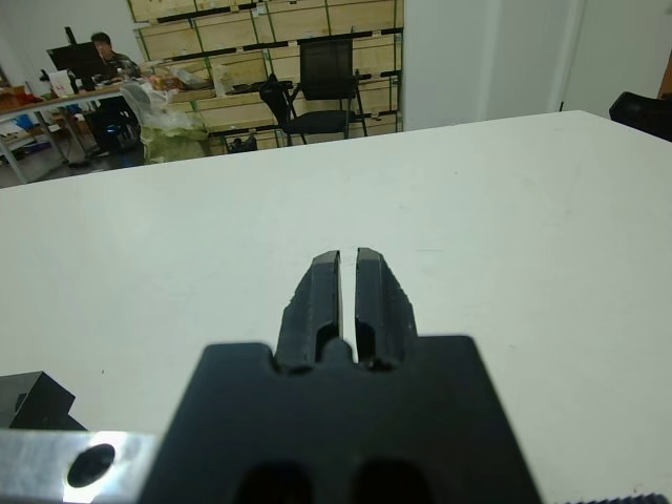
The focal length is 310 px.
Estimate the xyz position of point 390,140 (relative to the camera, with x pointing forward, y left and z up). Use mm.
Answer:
(515, -71, 214)

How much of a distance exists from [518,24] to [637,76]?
736mm

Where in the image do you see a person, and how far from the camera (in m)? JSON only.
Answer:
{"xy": [104, 43], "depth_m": 2.256}

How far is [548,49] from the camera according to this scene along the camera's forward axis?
1.840m

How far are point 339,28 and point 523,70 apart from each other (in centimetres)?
116.7

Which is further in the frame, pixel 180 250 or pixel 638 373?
pixel 180 250

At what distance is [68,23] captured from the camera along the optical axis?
2.350 meters

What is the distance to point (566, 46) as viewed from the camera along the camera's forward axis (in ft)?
5.965

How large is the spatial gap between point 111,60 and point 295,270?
10.075 feet

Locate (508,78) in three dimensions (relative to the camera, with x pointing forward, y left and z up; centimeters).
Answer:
(194.8, -101.7, 120.5)

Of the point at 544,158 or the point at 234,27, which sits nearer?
the point at 544,158

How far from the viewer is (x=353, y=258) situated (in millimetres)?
265

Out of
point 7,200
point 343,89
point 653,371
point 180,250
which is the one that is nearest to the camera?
point 653,371

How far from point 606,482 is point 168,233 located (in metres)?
0.387

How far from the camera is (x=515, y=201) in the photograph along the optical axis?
315 millimetres

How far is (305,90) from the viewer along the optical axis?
184.8 cm

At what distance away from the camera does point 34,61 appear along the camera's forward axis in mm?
2497

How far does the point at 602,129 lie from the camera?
45.9 cm
